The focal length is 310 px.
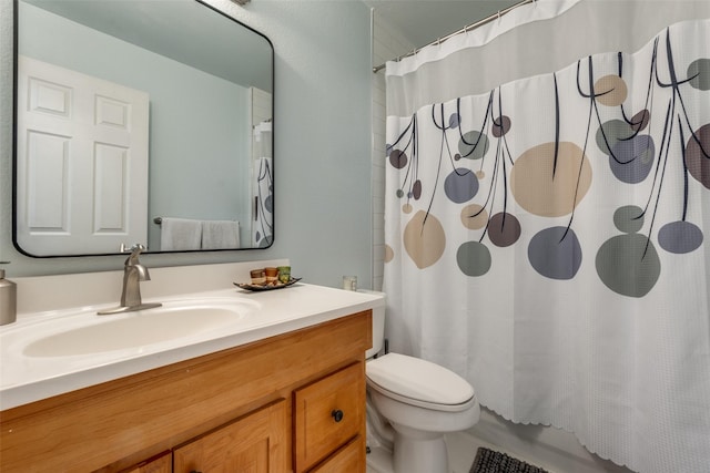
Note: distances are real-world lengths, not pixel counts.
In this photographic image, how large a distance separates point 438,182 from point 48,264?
1.49m

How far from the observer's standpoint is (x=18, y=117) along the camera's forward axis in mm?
768

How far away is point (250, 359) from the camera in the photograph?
25.3 inches

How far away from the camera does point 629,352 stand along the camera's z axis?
1128mm

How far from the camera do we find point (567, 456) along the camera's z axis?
137 cm

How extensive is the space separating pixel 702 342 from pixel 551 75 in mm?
1076

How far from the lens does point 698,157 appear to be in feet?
3.27

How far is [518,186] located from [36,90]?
1625mm

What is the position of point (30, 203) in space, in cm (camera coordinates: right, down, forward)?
(-81, -8, 78)

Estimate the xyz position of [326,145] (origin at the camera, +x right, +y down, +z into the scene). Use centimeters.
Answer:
(-14, -45, 155)

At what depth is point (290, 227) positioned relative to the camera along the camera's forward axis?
4.50 ft

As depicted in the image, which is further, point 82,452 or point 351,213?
point 351,213

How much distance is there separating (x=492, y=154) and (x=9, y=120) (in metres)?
1.61

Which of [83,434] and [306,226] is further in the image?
[306,226]

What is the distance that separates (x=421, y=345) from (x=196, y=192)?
127 cm

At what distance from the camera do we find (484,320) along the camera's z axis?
1447 millimetres

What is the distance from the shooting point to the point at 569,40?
1.25 meters

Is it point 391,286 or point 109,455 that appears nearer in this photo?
point 109,455

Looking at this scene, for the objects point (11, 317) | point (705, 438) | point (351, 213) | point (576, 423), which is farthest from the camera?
point (351, 213)

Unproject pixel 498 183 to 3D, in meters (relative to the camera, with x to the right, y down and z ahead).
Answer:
(0.65, -0.24, 1.41)

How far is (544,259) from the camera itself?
4.28 feet

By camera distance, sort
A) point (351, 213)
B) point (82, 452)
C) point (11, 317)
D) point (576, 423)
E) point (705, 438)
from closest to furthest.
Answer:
point (82, 452), point (11, 317), point (705, 438), point (576, 423), point (351, 213)

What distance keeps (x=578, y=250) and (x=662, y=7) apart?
86cm
